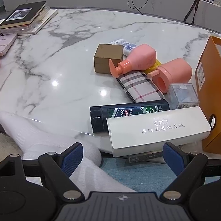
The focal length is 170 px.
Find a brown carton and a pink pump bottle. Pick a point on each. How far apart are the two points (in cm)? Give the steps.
Brown carton: at (108, 58), depth: about 35.3 cm
Pink pump bottle: at (138, 60), depth: about 34.5 cm
Gap across the image: about 6.3 cm
Depth gap = 35.3 - 34.5 = 0.8 cm
Distance = sqrt(gap across the image^2 + depth gap^2) = sqrt(6.3^2 + 0.8^2) = 6.4 cm
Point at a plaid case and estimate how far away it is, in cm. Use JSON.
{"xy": [140, 87], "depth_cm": 33.7}
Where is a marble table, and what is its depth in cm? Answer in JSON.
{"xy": [53, 62], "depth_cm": 41.0}
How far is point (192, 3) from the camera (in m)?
1.46
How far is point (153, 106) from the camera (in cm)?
29.2
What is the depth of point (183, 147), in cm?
28.2
